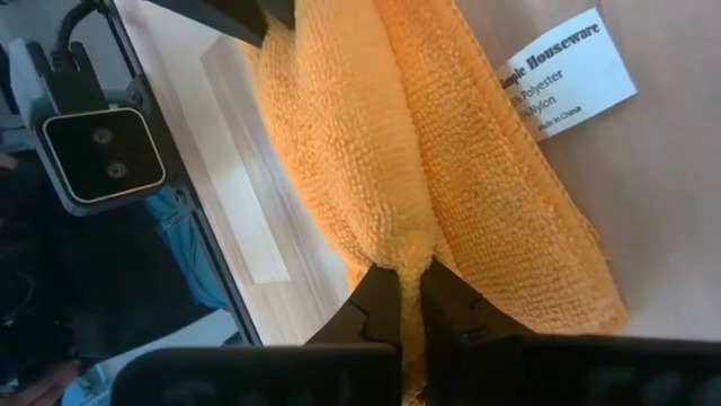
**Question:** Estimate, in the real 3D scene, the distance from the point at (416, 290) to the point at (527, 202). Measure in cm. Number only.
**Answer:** 3.5

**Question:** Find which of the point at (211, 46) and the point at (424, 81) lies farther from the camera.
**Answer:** point at (211, 46)

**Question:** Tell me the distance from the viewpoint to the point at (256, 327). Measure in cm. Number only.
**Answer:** 21.3

